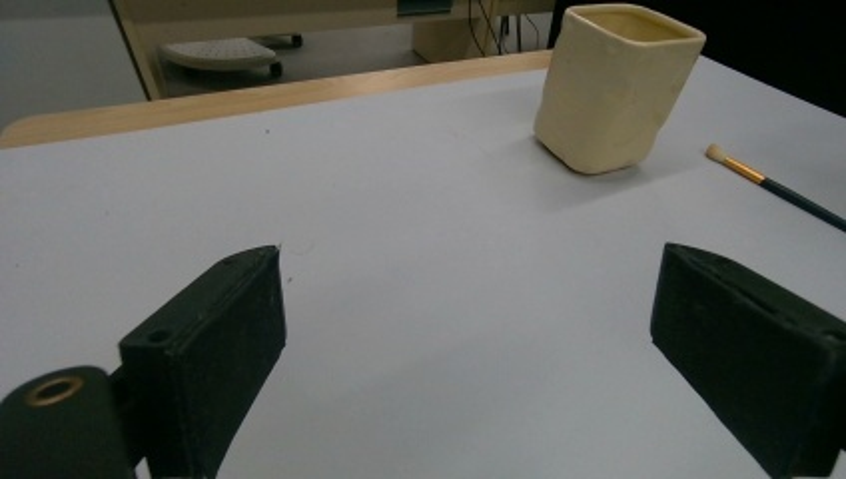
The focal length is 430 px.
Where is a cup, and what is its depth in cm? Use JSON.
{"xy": [615, 86], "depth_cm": 29.8}
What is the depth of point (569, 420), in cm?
20.5
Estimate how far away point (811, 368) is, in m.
0.061
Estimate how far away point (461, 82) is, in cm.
47.6
